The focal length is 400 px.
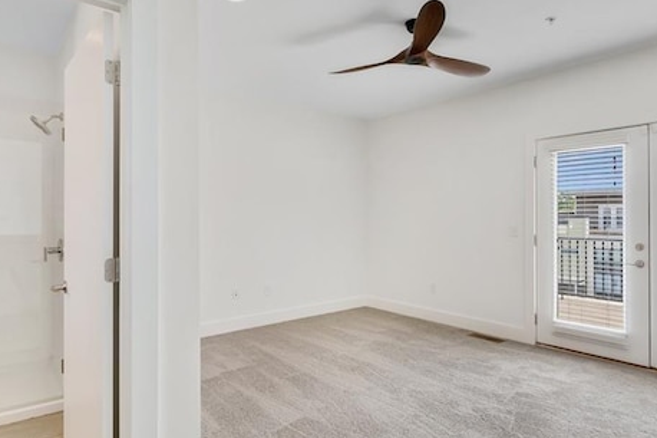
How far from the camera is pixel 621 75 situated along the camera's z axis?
11.7ft

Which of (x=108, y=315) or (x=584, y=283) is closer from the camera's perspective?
(x=108, y=315)

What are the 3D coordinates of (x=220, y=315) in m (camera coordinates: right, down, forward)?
(-1.24, 1.09, 4.61)

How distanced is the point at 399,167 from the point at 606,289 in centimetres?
277

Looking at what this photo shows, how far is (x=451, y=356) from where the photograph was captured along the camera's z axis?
3.84 metres

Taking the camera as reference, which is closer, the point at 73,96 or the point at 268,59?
the point at 73,96

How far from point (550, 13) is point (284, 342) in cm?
369

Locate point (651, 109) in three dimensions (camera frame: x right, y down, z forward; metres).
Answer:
(2.72, -0.92, 3.42)

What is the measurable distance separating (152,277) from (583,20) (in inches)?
133

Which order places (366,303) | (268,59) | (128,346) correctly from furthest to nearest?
(366,303)
(268,59)
(128,346)

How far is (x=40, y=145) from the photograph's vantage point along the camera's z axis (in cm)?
313

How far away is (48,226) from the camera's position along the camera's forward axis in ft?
10.5

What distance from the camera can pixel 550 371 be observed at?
11.4ft

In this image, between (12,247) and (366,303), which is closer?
(12,247)

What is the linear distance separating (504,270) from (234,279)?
9.95 feet

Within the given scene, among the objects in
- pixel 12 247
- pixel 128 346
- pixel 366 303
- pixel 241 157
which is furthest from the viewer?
pixel 366 303

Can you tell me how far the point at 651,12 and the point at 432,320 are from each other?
12.1ft

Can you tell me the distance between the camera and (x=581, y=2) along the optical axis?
8.91ft

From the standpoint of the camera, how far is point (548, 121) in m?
4.06

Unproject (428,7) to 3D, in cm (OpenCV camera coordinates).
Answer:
(56, -120, 227)

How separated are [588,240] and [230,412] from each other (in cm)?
348

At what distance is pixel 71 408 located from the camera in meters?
2.01

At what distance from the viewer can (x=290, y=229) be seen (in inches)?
206
